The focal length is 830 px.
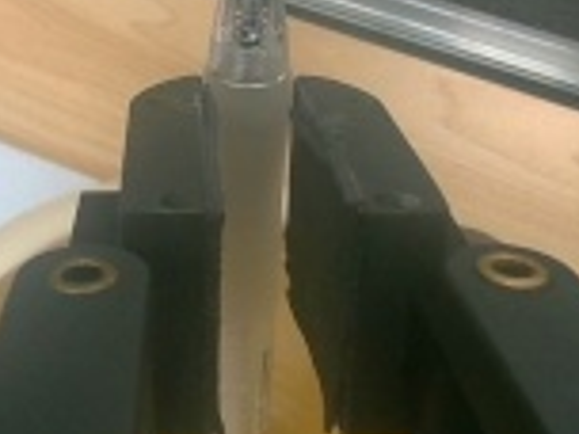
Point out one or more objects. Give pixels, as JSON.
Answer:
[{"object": "clear pen", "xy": [245, 108]}]

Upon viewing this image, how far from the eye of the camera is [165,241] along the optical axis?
3.09 inches

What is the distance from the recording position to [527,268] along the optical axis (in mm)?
78

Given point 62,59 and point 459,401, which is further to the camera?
point 62,59

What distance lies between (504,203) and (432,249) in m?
0.200

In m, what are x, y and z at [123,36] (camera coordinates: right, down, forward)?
(-0.060, -0.066, 0.292)

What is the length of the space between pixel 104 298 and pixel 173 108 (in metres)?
0.034

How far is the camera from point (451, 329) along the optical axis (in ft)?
0.243

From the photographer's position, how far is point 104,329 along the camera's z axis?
66mm

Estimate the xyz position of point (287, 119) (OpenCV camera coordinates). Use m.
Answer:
(0.000, -0.012, 0.099)

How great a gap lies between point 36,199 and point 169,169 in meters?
0.159

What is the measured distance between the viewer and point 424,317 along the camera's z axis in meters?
0.080

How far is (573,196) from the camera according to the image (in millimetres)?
278

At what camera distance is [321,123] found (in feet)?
0.310

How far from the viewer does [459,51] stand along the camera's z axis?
3.759 ft

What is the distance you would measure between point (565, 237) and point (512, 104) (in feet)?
0.170
